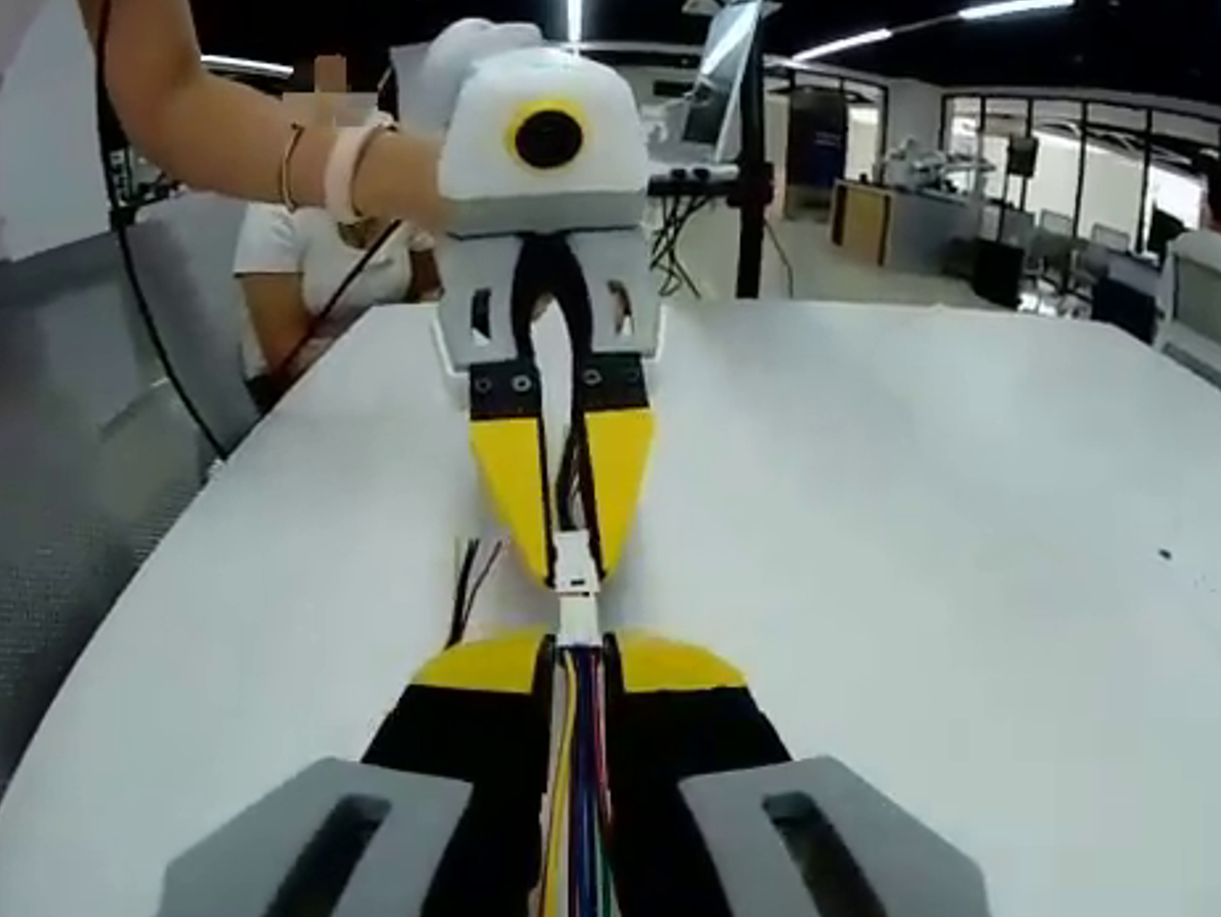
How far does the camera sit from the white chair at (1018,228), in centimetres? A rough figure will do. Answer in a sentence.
Its depth is about 377 cm.

